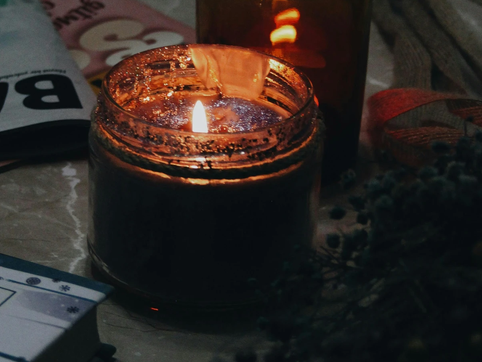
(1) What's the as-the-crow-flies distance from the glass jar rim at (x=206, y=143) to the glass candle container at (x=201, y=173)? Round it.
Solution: approx 1 centimetre
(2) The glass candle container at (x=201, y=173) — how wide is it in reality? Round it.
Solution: Roughly 8 centimetres.
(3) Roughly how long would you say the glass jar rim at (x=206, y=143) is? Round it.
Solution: It measures roughly 8 centimetres.
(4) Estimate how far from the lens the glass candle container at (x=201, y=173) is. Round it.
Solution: 48 centimetres or so.
